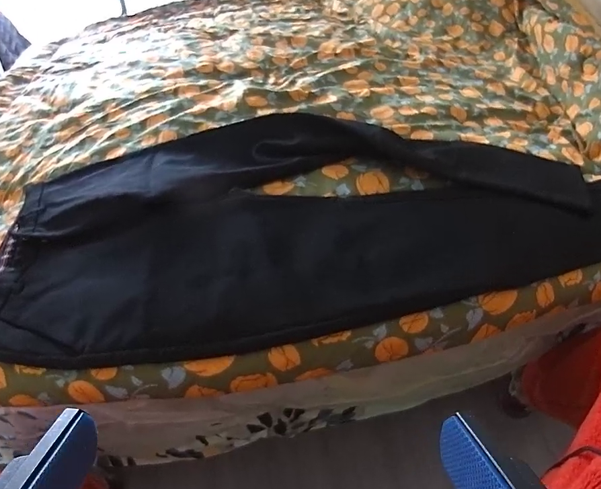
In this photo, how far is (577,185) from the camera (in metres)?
0.500

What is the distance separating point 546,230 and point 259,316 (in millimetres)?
367

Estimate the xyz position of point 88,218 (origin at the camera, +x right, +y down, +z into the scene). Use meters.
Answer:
(-0.263, -0.038, 0.470)

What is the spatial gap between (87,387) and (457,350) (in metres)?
0.387

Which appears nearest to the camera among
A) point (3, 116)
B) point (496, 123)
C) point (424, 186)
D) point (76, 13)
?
point (424, 186)

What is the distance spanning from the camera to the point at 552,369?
1.675 ft

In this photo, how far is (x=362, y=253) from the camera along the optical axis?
42.7 centimetres

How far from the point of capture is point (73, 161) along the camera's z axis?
620mm

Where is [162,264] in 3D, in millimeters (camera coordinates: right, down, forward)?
(-145, 20, 418)

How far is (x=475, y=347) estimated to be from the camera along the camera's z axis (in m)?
0.430

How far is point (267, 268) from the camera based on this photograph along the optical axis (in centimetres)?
41.4

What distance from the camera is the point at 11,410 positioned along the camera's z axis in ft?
1.116

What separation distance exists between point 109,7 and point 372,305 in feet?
9.950

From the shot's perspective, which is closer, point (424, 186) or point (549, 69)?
point (424, 186)

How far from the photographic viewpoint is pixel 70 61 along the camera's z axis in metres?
1.111

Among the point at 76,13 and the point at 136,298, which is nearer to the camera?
the point at 136,298

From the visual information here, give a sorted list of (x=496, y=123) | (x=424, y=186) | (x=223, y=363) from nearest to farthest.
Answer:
(x=223, y=363)
(x=424, y=186)
(x=496, y=123)

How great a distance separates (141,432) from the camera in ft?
1.341

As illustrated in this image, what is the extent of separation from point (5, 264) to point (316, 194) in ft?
1.347

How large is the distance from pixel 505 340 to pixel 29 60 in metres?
1.678

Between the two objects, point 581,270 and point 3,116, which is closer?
point 581,270

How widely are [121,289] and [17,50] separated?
2865mm

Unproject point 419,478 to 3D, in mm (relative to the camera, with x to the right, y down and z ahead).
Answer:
(258, 473, 734)
